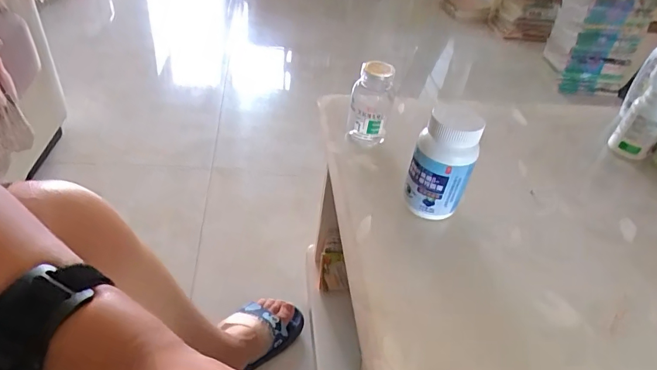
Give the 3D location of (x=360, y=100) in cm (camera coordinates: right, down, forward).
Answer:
(3.8, -10.2, 52.6)

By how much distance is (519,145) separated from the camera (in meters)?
0.625

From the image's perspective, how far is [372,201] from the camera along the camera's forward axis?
19.06 inches

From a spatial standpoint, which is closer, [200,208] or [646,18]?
[200,208]

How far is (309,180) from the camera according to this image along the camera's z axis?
3.689 ft

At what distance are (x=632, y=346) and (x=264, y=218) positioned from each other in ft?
2.252

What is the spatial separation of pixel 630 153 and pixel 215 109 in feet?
3.393

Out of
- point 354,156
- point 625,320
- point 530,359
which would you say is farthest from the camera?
point 354,156

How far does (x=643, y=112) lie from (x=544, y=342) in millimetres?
371

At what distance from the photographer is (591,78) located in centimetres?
162.2

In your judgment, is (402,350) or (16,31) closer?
(402,350)

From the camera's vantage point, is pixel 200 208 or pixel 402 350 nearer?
pixel 402 350

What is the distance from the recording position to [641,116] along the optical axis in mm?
565

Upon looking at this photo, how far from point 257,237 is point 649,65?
0.729 meters

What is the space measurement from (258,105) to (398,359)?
1270 millimetres

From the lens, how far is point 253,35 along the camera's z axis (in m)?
2.569

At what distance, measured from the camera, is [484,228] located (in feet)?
1.513

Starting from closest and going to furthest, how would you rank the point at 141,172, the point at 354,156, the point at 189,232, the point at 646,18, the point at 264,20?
the point at 354,156 < the point at 189,232 < the point at 141,172 < the point at 646,18 < the point at 264,20

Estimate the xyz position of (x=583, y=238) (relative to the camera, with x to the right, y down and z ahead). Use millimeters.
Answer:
(259, 54, 447)

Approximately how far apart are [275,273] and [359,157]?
0.432 m

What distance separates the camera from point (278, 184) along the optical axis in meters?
1.189

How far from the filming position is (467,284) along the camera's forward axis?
0.412m

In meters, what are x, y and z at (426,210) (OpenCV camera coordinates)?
(0.101, 0.026, 0.450)
